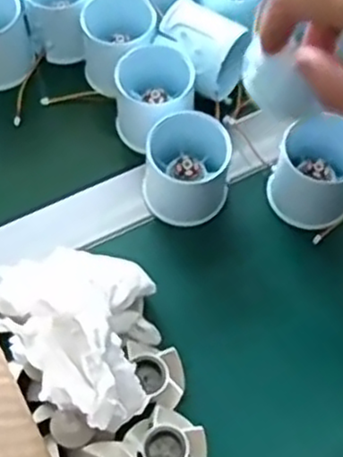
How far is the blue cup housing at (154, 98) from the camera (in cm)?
46.4
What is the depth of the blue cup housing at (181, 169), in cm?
43.5
